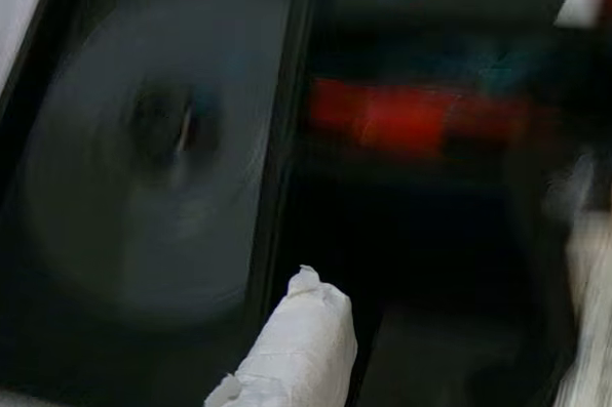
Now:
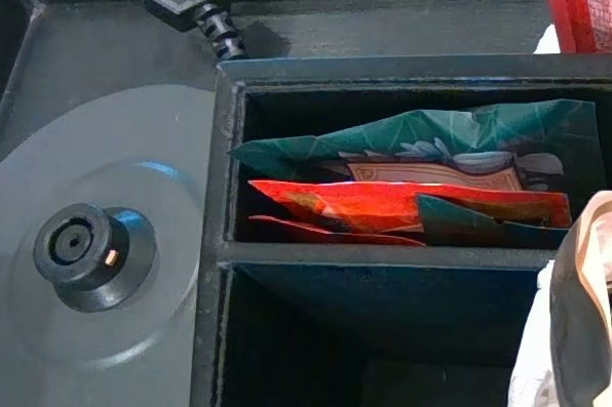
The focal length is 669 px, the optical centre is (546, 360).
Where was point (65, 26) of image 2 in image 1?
out of view
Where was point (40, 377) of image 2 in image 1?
[119, 236]
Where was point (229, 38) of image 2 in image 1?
out of view
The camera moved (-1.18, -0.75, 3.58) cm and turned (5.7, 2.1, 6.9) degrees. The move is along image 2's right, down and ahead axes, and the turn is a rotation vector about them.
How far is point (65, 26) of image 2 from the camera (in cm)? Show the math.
Match in image 1: out of view, so can't triangulate
Depth by eye ≈ 28.5 cm
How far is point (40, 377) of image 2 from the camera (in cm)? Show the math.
Match in image 1: (119, 236)
Lens distortion: too large to triangulate
Depth by eye ≈ 21.8 cm
